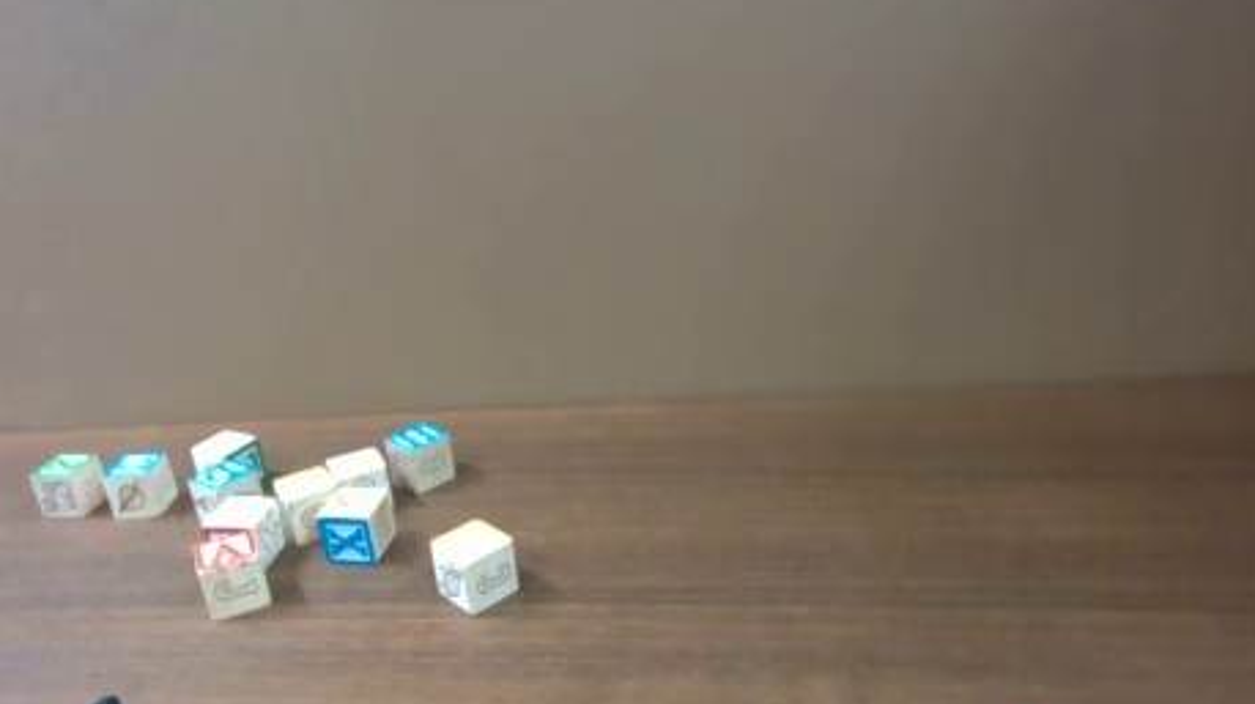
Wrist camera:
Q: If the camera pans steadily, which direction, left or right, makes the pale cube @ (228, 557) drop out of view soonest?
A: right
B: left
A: A
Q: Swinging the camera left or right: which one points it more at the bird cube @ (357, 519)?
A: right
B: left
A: B
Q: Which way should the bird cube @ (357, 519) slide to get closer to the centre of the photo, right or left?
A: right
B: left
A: A
